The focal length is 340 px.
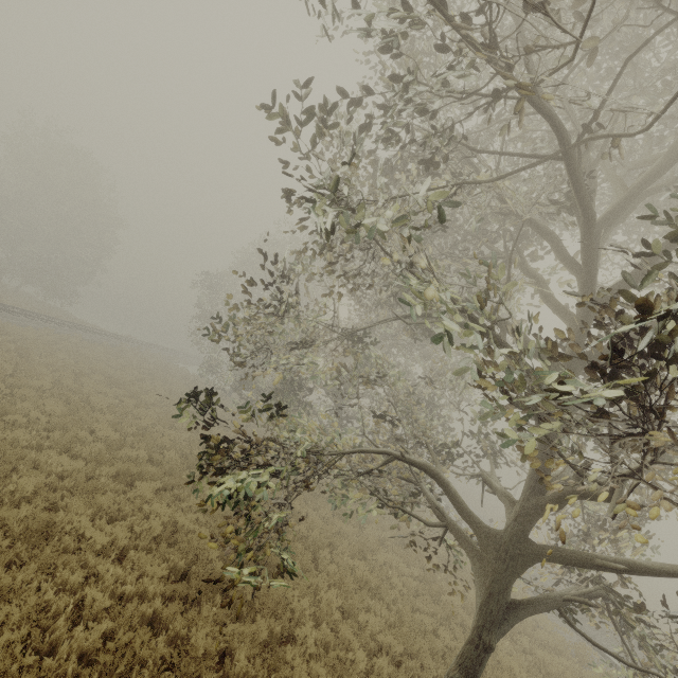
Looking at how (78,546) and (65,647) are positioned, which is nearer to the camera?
(65,647)

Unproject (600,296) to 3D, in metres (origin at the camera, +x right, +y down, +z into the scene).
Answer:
(2.43, -0.40, 3.16)

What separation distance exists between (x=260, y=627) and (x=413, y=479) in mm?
4220

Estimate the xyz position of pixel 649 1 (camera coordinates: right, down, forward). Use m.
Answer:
(3.57, -3.87, 3.89)

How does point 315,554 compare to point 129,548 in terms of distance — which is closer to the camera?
point 129,548

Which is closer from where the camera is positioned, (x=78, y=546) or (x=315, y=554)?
(x=78, y=546)

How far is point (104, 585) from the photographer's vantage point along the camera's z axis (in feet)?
18.4

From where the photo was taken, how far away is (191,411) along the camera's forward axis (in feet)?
62.1

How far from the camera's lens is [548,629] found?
38.8 feet

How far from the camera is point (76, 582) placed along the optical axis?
5391 mm

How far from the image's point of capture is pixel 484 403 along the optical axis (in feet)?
12.1

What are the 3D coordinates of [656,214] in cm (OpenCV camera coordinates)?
(296, -116, 316)

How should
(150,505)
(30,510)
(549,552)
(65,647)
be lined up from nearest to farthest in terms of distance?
(549,552), (65,647), (30,510), (150,505)

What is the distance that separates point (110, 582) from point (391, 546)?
35.7 ft

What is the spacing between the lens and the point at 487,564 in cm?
568

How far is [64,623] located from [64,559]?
1299 mm

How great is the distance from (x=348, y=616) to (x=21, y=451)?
8713mm

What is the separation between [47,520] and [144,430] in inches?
286

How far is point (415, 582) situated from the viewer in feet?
35.1

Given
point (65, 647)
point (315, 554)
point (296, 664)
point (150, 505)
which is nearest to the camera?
point (65, 647)

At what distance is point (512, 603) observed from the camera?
5555mm

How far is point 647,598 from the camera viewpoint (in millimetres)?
28641

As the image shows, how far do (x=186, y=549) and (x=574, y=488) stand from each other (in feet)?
24.2
